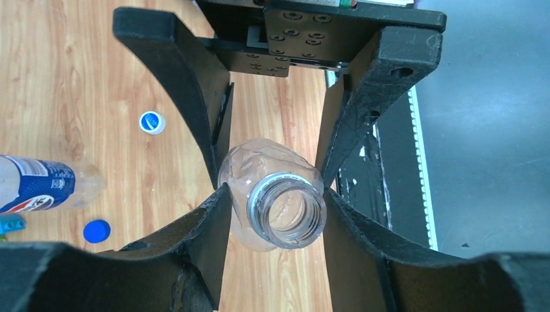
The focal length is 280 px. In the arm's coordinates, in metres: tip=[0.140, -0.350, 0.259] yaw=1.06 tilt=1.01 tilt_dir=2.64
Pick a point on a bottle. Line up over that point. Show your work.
Bottle: pixel (43, 185)
Going straight down, the gripper lands at: (277, 191)
Gap right in the picture ≈ -0.235 m
Gap up in the picture ≈ 0.002 m
Picture right, in the arm's axes = (cos(yaw), sin(yaw)) = (cos(1.06), sin(1.06)) = (0.489, 0.872)
Picture up, in the arm's axes = (-sin(yaw), cos(yaw)) = (-0.872, 0.489)
Move = gap right × picture right + gap up × picture up = -0.235 × (0.489, 0.872) + 0.002 × (-0.872, 0.489) = (-0.117, -0.204) m
New position = tip + move = (0.140, -0.350) + (-0.117, -0.204) = (0.023, -0.554) m
Distance to move = √((-0.117)² + (-0.204)²) = 0.235 m
Lined up already (within 0.02 m)? 0.235 ≥ 0.02, so no
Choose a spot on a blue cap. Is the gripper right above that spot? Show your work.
Blue cap: pixel (98, 227)
Going straight down, the gripper lands at: (277, 191)
Gap right in the picture ≈ -0.241 m
Gap up in the picture ≈ -0.051 m
Picture right, in the arm's axes = (cos(yaw), sin(yaw)) = (cos(1.06), sin(1.06)) = (0.489, 0.872)
Picture up, in the arm's axes = (-sin(yaw), cos(yaw)) = (-0.872, 0.489)
Move = gap right × picture right + gap up × picture up = -0.241 × (0.489, 0.872) + (-0.051) × (-0.872, 0.489) = (-0.073, -0.235) m
New position = tip + move = (0.140, -0.350) + (-0.073, -0.235) = (0.067, -0.585) m
Distance to move = √((-0.073)² + (-0.235)²) = 0.246 m
Lined up (within 0.02 m)? 0.246 ≥ 0.02, so no
